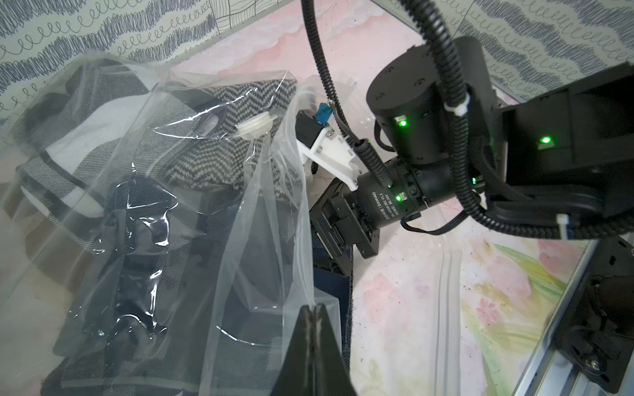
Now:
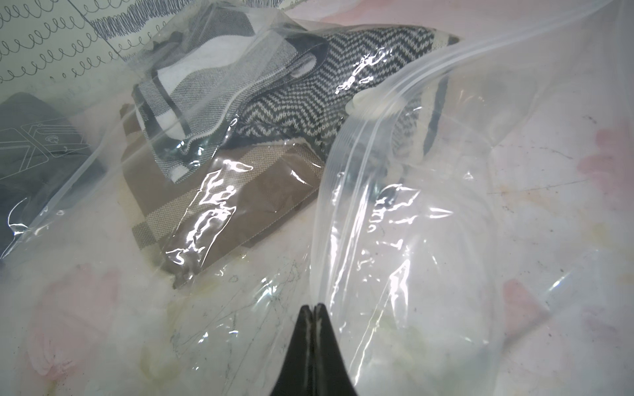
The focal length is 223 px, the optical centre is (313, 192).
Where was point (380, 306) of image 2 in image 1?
hidden
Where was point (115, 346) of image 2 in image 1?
out of view
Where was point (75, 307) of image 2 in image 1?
out of view
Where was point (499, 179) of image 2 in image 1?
hidden
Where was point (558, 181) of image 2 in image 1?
hidden
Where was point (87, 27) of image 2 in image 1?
out of view
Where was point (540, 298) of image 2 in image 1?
[393, 281]
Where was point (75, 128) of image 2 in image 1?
out of view
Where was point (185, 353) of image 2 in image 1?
out of view
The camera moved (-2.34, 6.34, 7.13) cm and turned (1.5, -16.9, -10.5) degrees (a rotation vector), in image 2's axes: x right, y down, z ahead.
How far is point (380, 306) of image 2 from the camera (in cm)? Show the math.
Same point in image 1: hidden, so can't triangulate
Depth ≈ 20.2 cm
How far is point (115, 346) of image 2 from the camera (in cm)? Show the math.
Same point in image 1: out of view, so can't triangulate
Depth ≈ 22.8 cm
